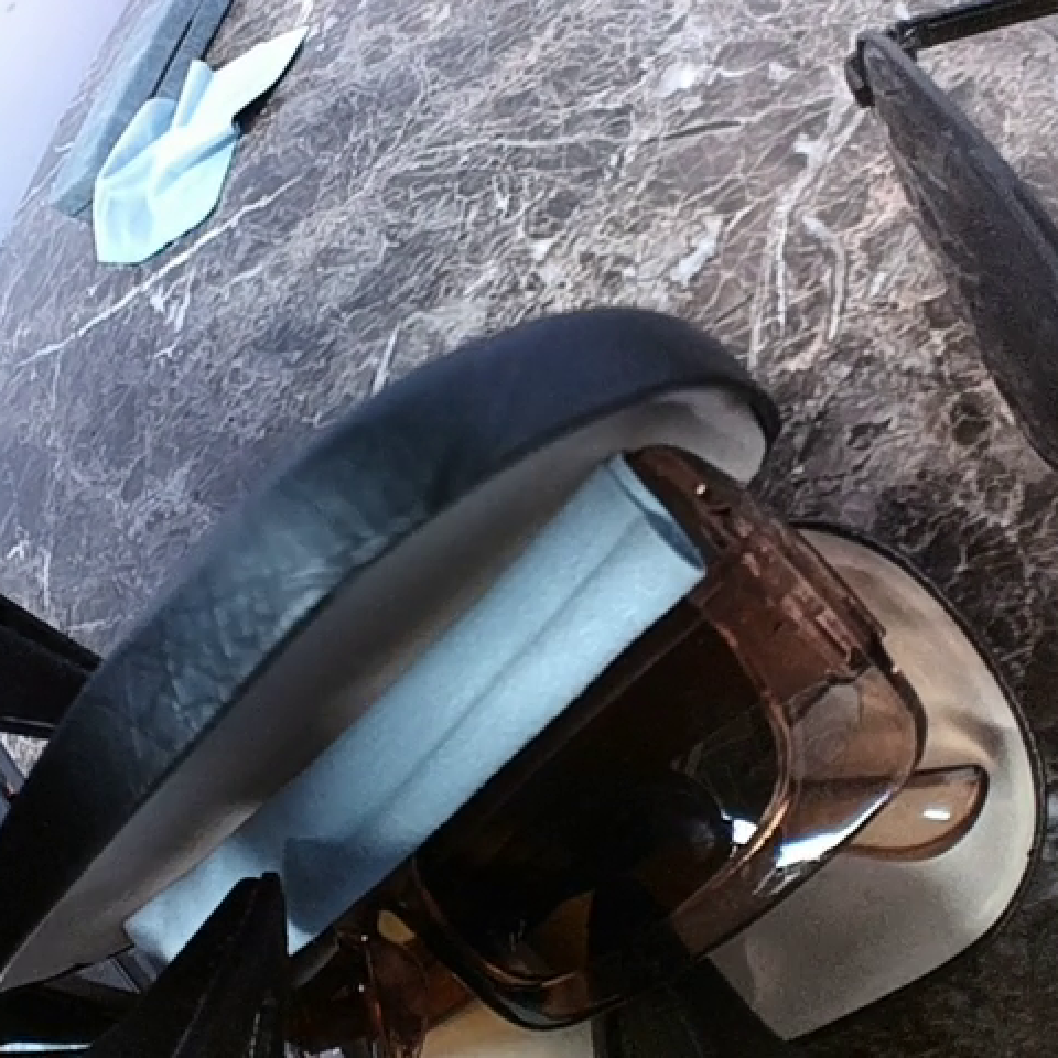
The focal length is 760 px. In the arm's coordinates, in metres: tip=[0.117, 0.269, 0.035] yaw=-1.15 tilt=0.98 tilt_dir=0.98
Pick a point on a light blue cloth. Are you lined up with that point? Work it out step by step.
Light blue cloth: at (159, 181)
Going straight down, the gripper lands at: (438, 914)
Gap right in the image ~ -0.177 m
Gap up in the image ~ 0.268 m
Image right, in the arm's axes = (cos(yaw), sin(yaw)) = (cos(-1.15), sin(-1.15)) = (0.408, -0.913)
Image up, in the arm's axes = (-sin(yaw), cos(yaw)) = (0.913, 0.408)
Move = gap right * image right + gap up * image up = -0.177 * (0.408, -0.913) + 0.268 * (0.913, 0.408) = (0.172, 0.271) m
Target = tip + move = (0.117, 0.269) + (0.172, 0.271) = (0.289, 0.540) m
Distance to move = sqrt(0.172**2 + 0.271**2) = 0.321 m
Lined up (within 0.02 m)? 0.321 >= 0.02, so no
